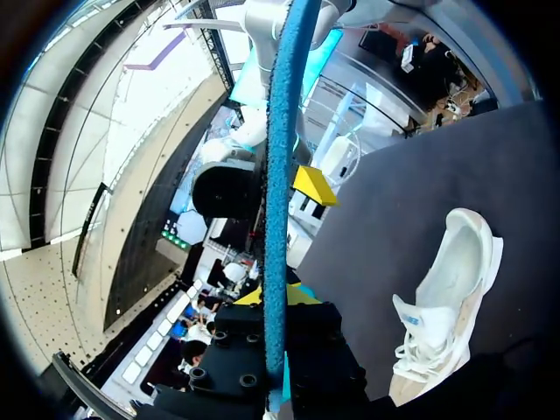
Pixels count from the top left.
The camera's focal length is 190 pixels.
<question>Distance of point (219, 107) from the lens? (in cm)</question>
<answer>It's roughly 591.1 cm from the lens.</answer>
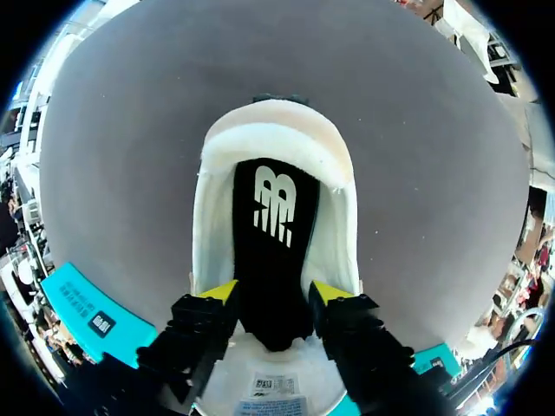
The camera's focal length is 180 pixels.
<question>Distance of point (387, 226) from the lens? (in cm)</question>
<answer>It's roughly 17.0 cm from the lens.</answer>
